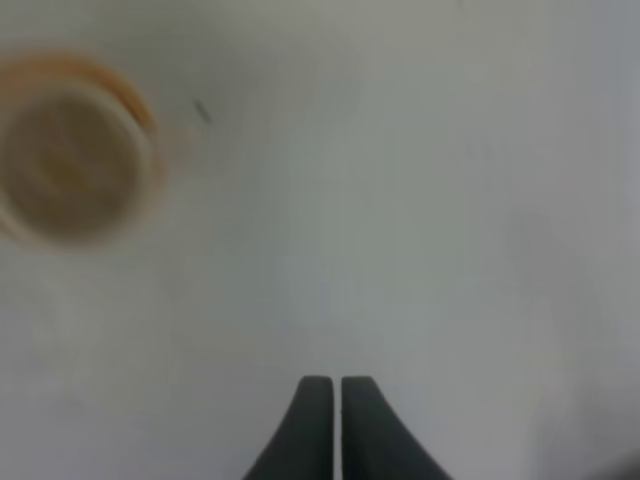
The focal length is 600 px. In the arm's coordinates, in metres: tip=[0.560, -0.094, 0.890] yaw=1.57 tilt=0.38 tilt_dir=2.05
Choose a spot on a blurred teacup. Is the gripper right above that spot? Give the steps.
Blurred teacup: pixel (71, 164)
Going straight down, the gripper lands at: (212, 234)
Error right in the image ≈ -0.055 m
Error up in the image ≈ 0.033 m
Image right, in the arm's axes = (cos(yaw), sin(yaw)) = (cos(1.57), sin(1.57)) = (0.001, 1.000)
Image up, in the arm's axes = (-sin(yaw), cos(yaw)) = (-1.000, 0.001)
Move = error right × image right + error up × image up = -0.055 × (0.001, 1.000) + 0.033 × (-1.000, 0.001) = (-0.033, -0.055) m
Target = tip + move = (0.560, -0.094) + (-0.033, -0.055) = (0.527, -0.149) m
Distance to move = √((-0.033)² + (-0.055)²) = 0.064 m
Lined up (within 0.02 m)? 0.064 ≥ 0.02, so no
